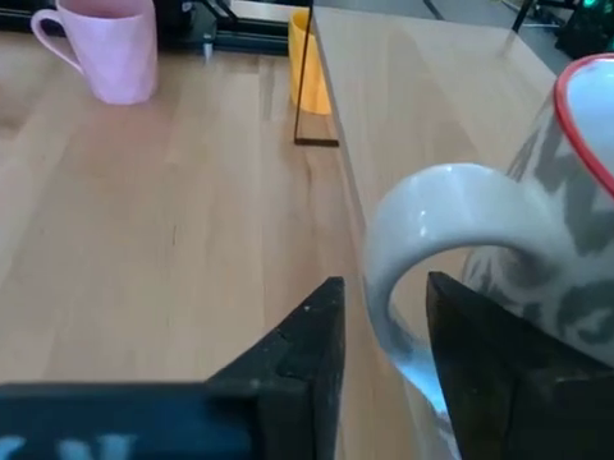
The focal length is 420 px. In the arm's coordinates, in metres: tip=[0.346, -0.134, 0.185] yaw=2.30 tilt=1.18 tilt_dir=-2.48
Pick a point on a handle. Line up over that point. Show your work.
Handle: at (388, 336)
Spot straight below the gripper: (378, 301)
Gap right in the image: about 0.001 m
Gap up in the image: about -0.013 m
Image right, in the arm's axes = (cos(yaw), sin(yaw)) = (cos(2.30), sin(2.30)) = (-0.666, 0.746)
Image up, in the arm's axes = (-sin(yaw), cos(yaw)) = (-0.746, -0.666)
Move = gap right * image right + gap up * image up = 0.001 * (-0.666, 0.746) + (-0.013) * (-0.746, -0.666) = (0.009, 0.009) m
Goal = tip + move = (0.346, -0.134) + (0.009, 0.009) = (0.355, -0.125) m
Distance to move = sqrt(0.009^2 + 0.009^2) = 0.013 m
Already lined up (within 0.02 m)? 0.013 < 0.02, so yes
